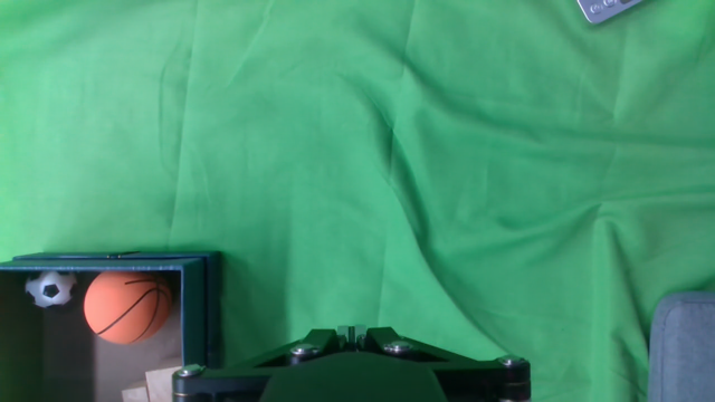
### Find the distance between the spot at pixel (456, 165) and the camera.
16.7 in

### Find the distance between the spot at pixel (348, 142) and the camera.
16.7 in

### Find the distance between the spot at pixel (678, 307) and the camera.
16.2 in

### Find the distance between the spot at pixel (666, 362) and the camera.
16.1 in

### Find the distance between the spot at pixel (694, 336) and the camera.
16.0 in

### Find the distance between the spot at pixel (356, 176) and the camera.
16.7 in

